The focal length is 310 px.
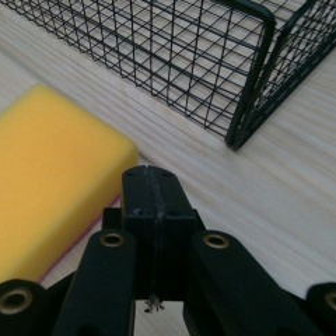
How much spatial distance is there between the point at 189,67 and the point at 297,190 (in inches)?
3.96

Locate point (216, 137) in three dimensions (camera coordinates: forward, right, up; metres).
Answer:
(0.178, 0.026, 0.017)

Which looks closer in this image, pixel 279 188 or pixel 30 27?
pixel 279 188

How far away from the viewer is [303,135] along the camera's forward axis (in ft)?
0.594

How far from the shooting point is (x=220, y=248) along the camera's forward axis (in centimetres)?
6.9

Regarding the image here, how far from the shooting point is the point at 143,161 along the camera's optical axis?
6.61 inches

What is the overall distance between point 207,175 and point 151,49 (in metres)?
0.104

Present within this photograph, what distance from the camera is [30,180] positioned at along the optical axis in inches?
5.00

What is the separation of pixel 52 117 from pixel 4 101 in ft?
0.224

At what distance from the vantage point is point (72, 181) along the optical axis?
12.8cm

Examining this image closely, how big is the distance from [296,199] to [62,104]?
0.410 ft

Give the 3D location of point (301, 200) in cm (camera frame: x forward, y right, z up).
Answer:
(16.1, 6.4, -1.6)

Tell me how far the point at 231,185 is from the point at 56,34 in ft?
0.560

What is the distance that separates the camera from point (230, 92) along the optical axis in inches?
7.48

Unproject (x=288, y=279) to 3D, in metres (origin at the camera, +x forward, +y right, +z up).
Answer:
(0.141, 0.051, -0.048)

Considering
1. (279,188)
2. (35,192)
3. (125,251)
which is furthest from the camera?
(279,188)

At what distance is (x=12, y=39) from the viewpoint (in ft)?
0.715

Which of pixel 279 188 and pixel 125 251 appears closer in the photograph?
pixel 125 251

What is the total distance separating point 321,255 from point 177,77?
0.126 m

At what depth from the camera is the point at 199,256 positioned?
66 mm

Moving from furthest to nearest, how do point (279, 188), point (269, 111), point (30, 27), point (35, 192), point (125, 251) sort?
point (30, 27), point (269, 111), point (279, 188), point (35, 192), point (125, 251)

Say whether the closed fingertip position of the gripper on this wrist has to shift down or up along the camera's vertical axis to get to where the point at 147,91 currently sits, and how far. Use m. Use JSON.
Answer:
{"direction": "up", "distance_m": 0.055}

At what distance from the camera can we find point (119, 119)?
181 millimetres

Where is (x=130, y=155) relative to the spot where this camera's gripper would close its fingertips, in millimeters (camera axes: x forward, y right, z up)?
(30, -7, 12)

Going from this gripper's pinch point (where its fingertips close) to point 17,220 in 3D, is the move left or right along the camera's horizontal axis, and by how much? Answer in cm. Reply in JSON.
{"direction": "left", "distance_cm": 5.1}

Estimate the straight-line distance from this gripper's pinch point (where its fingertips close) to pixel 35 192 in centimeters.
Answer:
4.8
